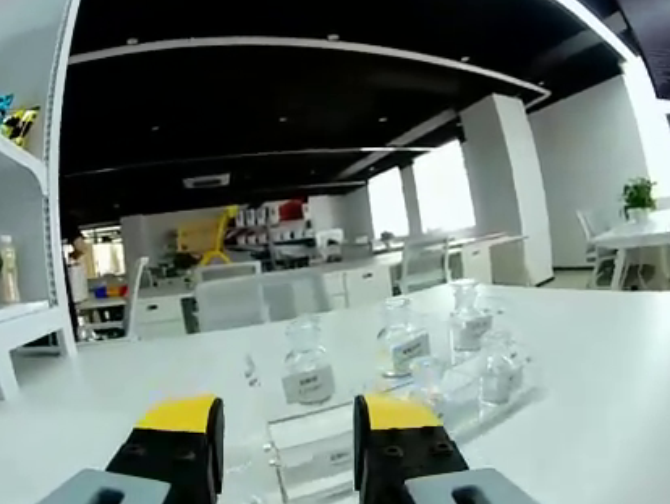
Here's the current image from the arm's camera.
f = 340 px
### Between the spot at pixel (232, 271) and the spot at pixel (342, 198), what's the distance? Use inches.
131.3

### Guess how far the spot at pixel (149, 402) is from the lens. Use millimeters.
467

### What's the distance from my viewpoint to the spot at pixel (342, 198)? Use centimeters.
522.0

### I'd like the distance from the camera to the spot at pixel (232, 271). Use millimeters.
2114

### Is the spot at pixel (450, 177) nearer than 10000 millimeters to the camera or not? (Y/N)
Y

